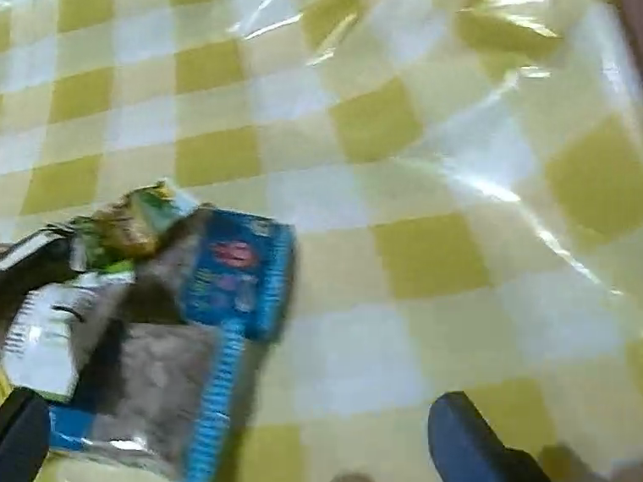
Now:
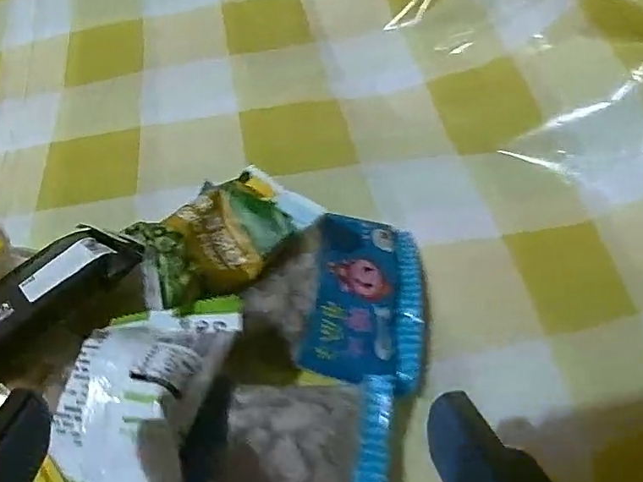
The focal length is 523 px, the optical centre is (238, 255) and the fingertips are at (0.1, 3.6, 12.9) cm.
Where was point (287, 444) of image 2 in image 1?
[159, 364]
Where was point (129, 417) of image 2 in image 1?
[48, 333]
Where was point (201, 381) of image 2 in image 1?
[101, 315]
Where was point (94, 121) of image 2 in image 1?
[69, 150]
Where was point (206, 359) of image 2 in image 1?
[104, 299]
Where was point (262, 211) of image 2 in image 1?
[159, 206]
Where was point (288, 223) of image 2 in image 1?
[176, 213]
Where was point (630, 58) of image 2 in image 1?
[496, 67]
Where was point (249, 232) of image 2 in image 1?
[149, 220]
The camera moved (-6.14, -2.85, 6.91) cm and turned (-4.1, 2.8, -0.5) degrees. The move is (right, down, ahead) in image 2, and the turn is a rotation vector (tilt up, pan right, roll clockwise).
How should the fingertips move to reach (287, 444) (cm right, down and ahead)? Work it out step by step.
Match in image 1: (159, 364)
Lens distortion: small
With the camera's turn undone = (159, 364) rotated by (4.1, -2.8, 0.5) degrees = (133, 325)
Disparity in x = 133 - 287 = -154 px
Pixels from centre = 133 - 238 = -105 px
Depth = (focal length * move right - pixels from centre * move ahead) / disparity = (523 * (-6.14) - (-105) * 6.91) / (-154) = (-3211.22 - (-725.55)) / (-154) = -2485.67 / (-154) = 16.1 cm
Right of the camera ~ 1.6 cm
Down from the camera ~ 6.1 cm
From the fingertips = (right, down, depth) - fingertips = (1.6, 6.1, 16.1) - (0.1, 3.6, 12.9) = (1.5, 2.5, 3.2) cm
Between the fingers? no
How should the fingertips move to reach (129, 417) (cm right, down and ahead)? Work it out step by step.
Match in image 1: (48, 333)
Lens distortion: small
With the camera's turn undone = (48, 333) rotated by (4.1, -2.8, 0.5) degrees = (20, 294)
Disparity in y = 294 - 417 = -123 px
Pixels from centre = 294 - 255 = 39 px
Depth = (focal length * move down - pixels from centre * move ahead) / disparity = (523 * (-2.85) - 39 * 6.91) / (-123) = (-1490.55 - 269.49) / (-123) = -1760.04 / (-123) = 14.3 cm
Right of the camera ~ -3.2 cm
Down from the camera ~ 4.7 cm
From the fingertips = (right, down, depth) - fingertips = (-3.2, 4.7, 14.3) - (0.1, 3.6, 12.9) = (-3.3, 1.1, 1.4) cm
Between the fingers? maybe
